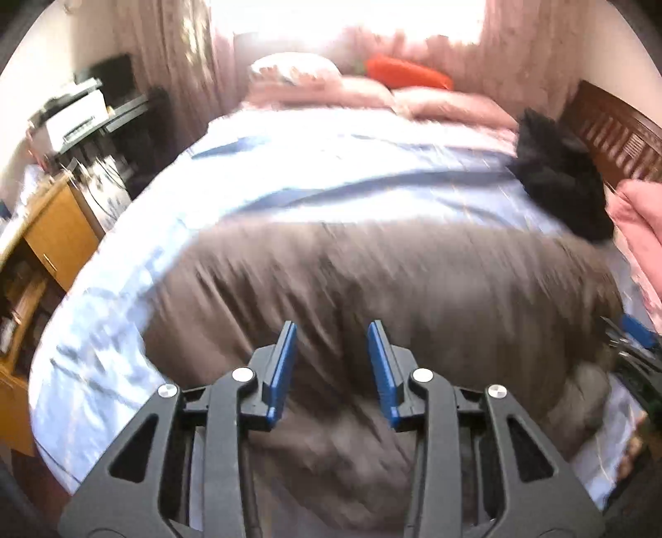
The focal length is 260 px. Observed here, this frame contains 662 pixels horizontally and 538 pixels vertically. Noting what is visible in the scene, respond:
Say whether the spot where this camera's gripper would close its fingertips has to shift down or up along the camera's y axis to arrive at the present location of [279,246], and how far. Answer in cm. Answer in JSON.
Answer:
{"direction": "up", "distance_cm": 4.7}

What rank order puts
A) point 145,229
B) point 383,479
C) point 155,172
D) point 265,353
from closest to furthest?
1. point 265,353
2. point 383,479
3. point 145,229
4. point 155,172

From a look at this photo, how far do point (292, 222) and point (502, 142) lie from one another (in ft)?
2.968

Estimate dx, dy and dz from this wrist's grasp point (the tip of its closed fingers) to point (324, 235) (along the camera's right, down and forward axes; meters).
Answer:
(-0.006, -0.056, 0.052)

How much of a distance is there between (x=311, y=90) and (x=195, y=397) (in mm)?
1112

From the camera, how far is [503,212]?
1.318 ft

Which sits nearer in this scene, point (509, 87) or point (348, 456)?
point (348, 456)

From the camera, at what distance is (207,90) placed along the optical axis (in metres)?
1.067

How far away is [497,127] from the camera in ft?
2.770

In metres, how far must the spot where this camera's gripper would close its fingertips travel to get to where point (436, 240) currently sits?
0.100

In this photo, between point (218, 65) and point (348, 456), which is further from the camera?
point (218, 65)

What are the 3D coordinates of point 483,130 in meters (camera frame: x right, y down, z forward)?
(0.586, -0.526, 0.770)

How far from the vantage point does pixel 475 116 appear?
0.824 metres

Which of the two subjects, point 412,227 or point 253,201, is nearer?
point 412,227

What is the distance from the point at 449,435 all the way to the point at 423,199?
413mm

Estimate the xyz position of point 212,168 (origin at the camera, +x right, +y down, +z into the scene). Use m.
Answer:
(-0.285, -0.227, 0.521)

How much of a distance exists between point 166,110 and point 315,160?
1.439m

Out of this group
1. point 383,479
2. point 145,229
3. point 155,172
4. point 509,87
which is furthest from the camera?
point 155,172

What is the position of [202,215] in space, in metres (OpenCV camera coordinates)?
(-0.221, -0.084, 0.385)

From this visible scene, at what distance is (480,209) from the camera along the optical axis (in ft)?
1.315

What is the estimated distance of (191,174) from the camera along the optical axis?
1.675 ft

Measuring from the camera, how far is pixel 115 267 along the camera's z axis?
31.1cm

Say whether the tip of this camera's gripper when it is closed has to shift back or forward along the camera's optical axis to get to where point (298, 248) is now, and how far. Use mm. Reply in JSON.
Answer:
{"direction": "forward", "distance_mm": 43}

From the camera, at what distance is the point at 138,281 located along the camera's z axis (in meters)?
0.290

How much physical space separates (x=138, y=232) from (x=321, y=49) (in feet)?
4.116

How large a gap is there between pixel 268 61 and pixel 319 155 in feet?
2.527

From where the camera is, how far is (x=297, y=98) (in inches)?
35.07
